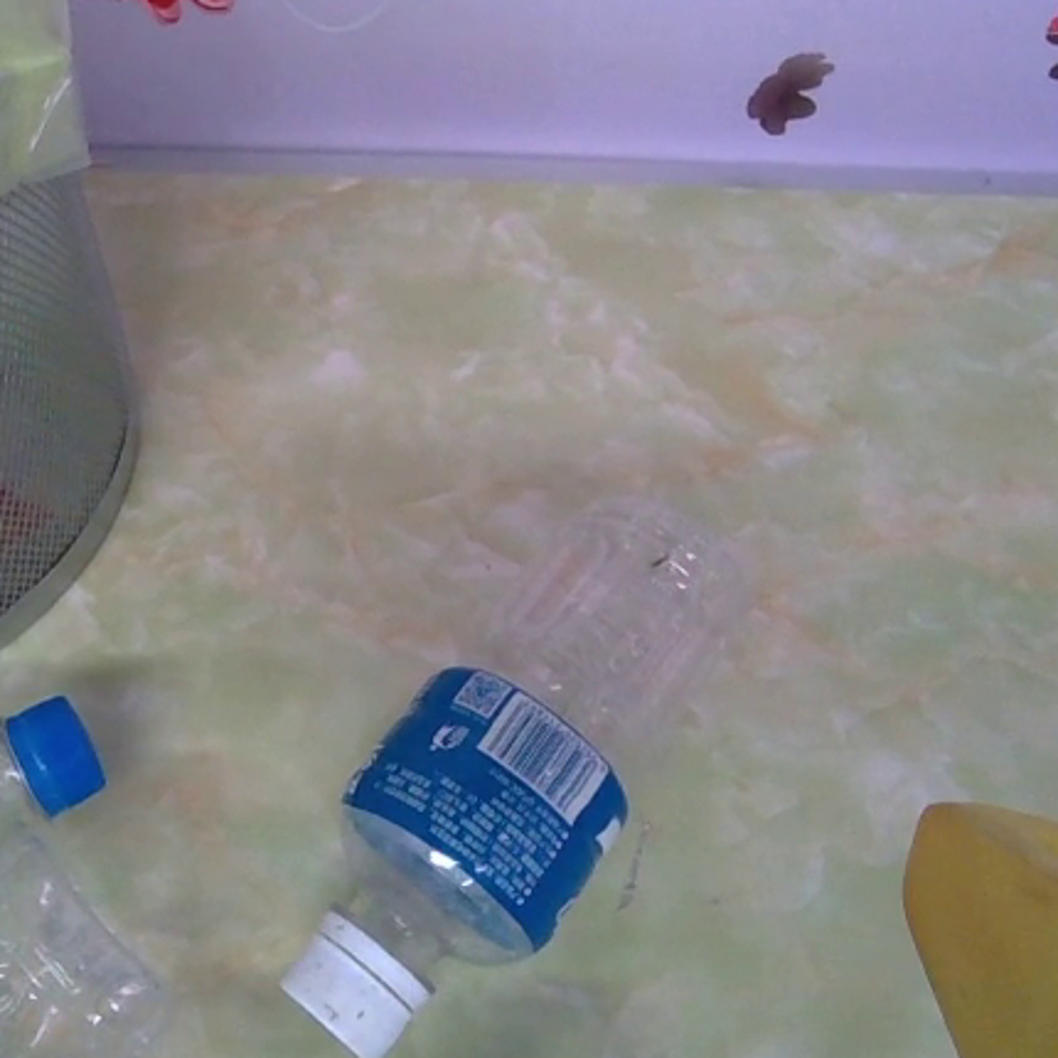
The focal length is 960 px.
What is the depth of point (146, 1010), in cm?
25.6
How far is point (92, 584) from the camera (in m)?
0.328
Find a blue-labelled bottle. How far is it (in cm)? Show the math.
Location: (488, 808)
Opposite edges: (415, 702), (603, 849)
Apparent size = sqrt((603 - 415)^2 + (849 - 702)^2) = 239 px
Physical size ≈ 5.9 cm
Depth = focal length * physical size / apparent size = 960 * 5.9 / 239 = 23.7 cm
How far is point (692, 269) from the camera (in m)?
0.411
